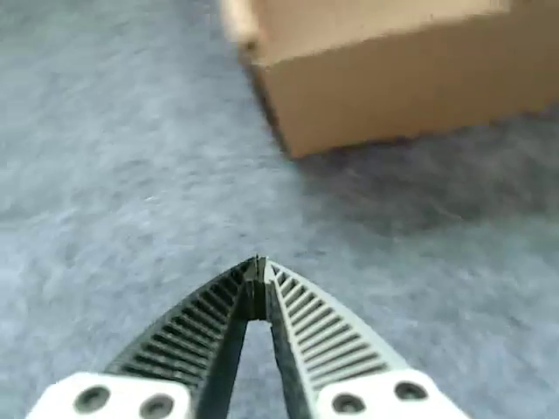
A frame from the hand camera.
Operator: Say which is nearer to the lens: the surface at (384, 353) or the surface at (303, 183).
1) the surface at (303, 183) 2) the surface at (384, 353)
Robot: 2
Operator: need distance the surface at (311, 325) to the surface at (500, 106)
1) 10 centimetres 2) 5 centimetres 3) 3 centimetres
Robot: 1
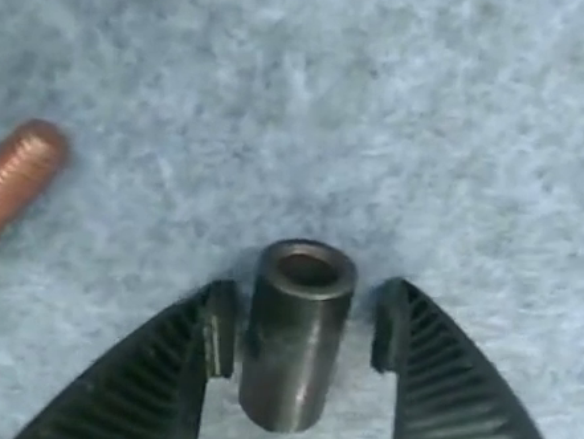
Operator: Say which is nearer to the lens: the surface at (370, 374) or the surface at (135, 364).
1) the surface at (135, 364) 2) the surface at (370, 374)
Robot: 1
Operator: need distance the surface at (235, 259) to the surface at (135, 364)
In cm, please. A rough figure will do.
Robot: 3 centimetres
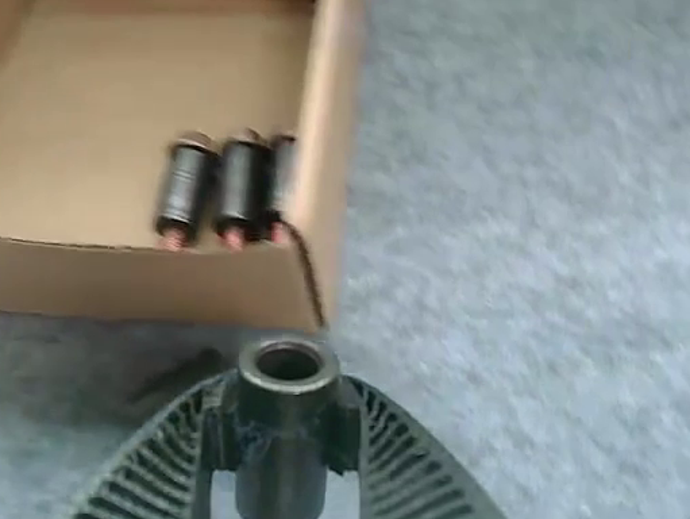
Operator: Say which is nearer to the lens: the surface at (89, 499) or the surface at (236, 87).
1) the surface at (89, 499) 2) the surface at (236, 87)
Robot: 1
Operator: need distance the surface at (494, 327) to the surface at (528, 102)
1) 3 centimetres 2) 11 centimetres 3) 5 centimetres 4) 7 centimetres
Robot: 2
